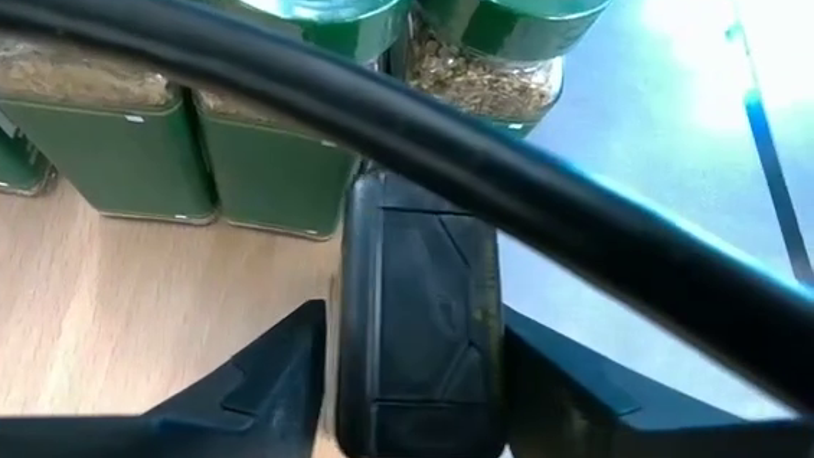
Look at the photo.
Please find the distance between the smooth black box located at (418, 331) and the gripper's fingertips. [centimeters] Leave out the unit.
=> 2.6
